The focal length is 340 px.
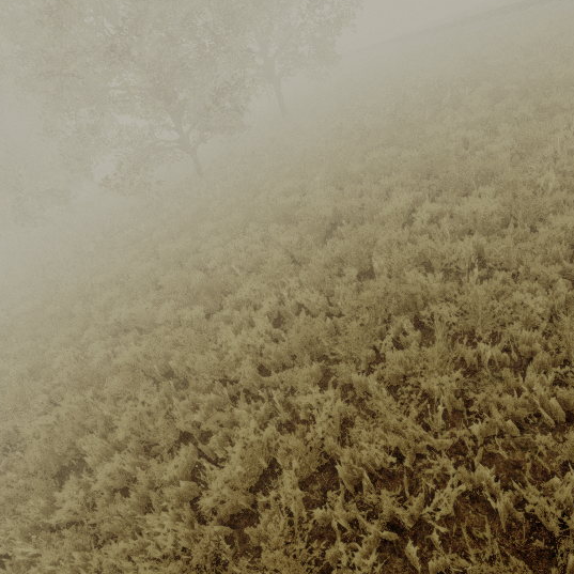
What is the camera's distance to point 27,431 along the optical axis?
5.63 m

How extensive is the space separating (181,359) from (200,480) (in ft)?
6.99

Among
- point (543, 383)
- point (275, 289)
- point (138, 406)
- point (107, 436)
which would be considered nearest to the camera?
point (543, 383)

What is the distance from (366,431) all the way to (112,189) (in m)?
14.0

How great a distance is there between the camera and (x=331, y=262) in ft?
22.7

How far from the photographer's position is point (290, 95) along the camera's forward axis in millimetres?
29015

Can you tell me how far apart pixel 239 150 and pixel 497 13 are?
18.7 m

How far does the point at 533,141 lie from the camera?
6782mm

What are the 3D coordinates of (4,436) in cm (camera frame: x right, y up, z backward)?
(-494, -261, -629)

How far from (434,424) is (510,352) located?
1363mm

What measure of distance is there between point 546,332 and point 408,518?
8.94 feet

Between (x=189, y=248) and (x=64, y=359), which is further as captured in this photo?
(x=189, y=248)

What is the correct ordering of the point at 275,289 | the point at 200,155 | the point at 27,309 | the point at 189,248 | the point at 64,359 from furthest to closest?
1. the point at 200,155
2. the point at 27,309
3. the point at 189,248
4. the point at 64,359
5. the point at 275,289

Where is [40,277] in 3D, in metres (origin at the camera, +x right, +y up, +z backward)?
(-9.26, 0.39, -13.20)

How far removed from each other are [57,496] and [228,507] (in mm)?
2488

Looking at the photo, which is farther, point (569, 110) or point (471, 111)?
point (471, 111)

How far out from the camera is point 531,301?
13.0 ft

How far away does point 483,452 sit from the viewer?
337 centimetres

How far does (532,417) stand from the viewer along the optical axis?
134 inches

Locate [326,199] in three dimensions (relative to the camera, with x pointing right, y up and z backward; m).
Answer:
(1.04, 2.30, -8.80)

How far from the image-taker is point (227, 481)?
3.85 m

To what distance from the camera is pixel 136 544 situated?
12.5ft

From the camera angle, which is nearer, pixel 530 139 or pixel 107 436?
pixel 107 436
